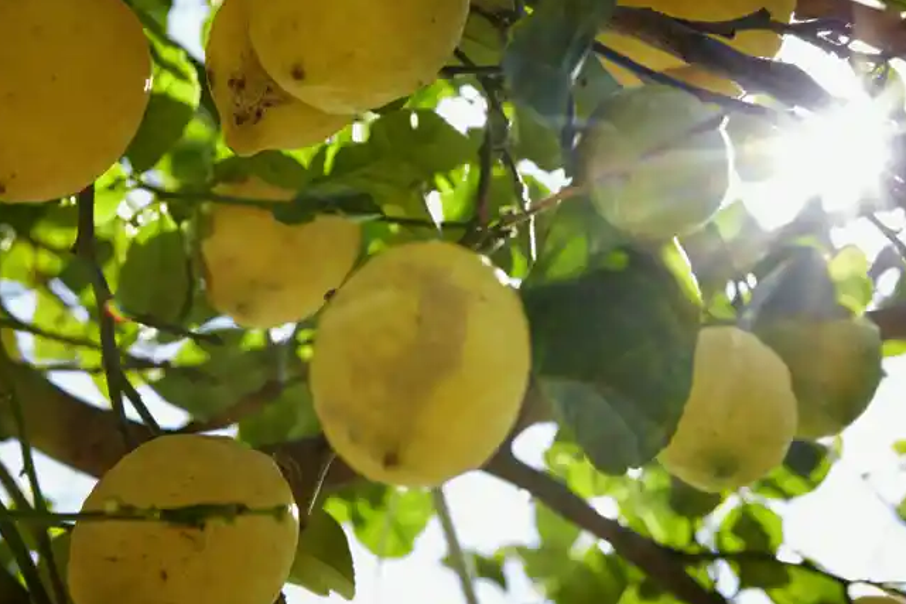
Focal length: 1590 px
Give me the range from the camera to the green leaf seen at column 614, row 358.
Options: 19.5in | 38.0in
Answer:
19.5in
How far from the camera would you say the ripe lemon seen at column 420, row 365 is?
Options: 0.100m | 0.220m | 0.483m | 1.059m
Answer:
0.483m
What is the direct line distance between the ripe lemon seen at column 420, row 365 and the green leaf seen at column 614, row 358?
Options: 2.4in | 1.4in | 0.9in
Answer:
2.4in
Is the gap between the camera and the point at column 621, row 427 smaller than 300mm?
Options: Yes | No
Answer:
No
